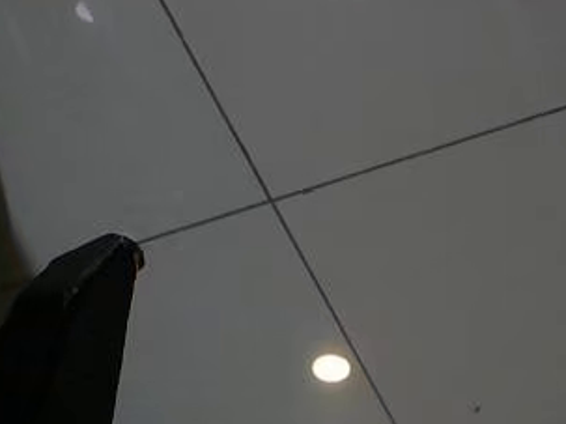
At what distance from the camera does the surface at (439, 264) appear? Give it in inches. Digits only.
30.6

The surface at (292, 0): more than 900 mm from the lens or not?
no

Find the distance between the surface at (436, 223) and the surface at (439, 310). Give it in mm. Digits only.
121

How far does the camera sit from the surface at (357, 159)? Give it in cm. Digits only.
70.6

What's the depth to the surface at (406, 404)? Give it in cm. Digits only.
90.7

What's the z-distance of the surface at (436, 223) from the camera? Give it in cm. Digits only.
74.5

